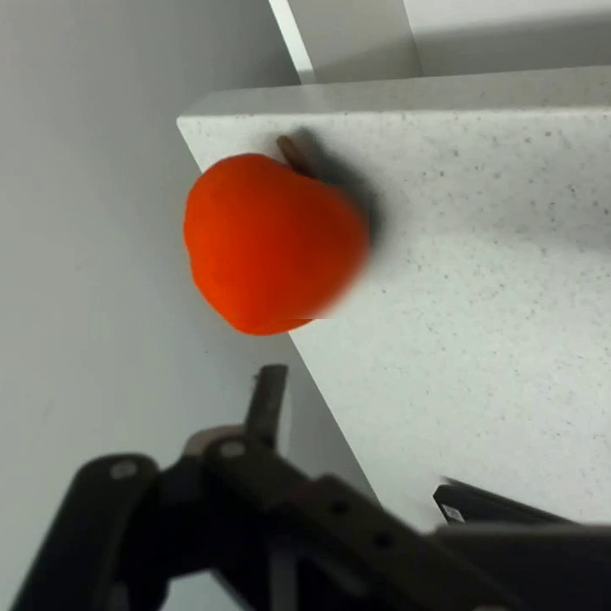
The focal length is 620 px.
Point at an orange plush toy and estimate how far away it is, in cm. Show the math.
Location: (277, 236)
Edge pixels: (203, 174), (331, 303)
Size in the image = sqrt((331 - 203)**2 + (303 - 174)**2) = 182 px
Physical size ~ 7.7 cm
Depth = focal length * physical size / size in the image = 620 * 7.7 / 182 = 26.2 cm
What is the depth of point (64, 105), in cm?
35.9
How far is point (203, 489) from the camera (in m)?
0.112
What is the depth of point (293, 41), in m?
0.336
